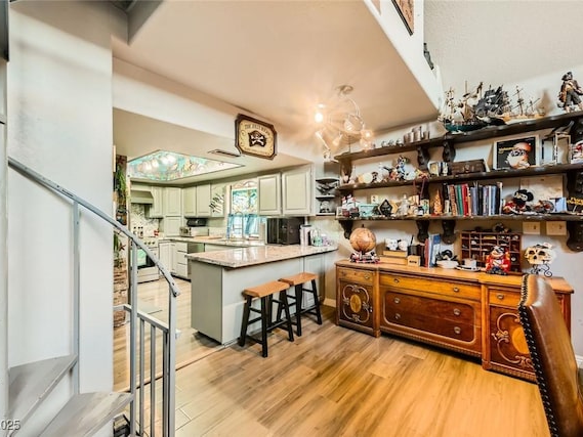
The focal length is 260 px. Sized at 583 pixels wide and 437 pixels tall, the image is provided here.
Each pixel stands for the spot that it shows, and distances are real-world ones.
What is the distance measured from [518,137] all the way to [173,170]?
5343 millimetres

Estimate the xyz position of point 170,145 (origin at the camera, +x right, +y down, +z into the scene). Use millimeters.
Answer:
(-1279, -768, 2773)

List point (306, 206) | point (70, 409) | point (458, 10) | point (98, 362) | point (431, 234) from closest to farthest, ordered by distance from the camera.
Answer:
point (70, 409) < point (98, 362) < point (458, 10) < point (431, 234) < point (306, 206)

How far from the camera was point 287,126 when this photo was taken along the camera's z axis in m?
3.20

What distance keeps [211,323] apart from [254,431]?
1.28m

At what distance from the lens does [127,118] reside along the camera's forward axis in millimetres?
2035

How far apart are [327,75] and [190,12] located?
1.03 m

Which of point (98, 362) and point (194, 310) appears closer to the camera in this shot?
point (98, 362)

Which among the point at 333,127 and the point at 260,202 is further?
the point at 260,202

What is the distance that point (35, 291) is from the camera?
1.26m

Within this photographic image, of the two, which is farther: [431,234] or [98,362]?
[431,234]

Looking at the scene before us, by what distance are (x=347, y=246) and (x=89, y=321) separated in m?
2.97

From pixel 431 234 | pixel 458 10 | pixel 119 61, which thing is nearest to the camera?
pixel 119 61

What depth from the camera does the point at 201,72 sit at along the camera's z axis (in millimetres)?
1988

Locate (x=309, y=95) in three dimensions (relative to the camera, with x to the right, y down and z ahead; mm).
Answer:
(164, -1101, 2361)

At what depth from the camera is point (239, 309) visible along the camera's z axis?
2.75 metres

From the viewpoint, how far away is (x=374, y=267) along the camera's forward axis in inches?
112

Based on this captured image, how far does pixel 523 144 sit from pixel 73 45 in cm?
343

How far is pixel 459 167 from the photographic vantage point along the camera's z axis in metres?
2.61

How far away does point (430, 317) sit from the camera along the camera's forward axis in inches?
99.4

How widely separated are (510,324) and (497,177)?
133cm

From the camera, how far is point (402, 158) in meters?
3.09

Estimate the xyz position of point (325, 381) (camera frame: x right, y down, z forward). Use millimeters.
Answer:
(266, 1289, 2083)
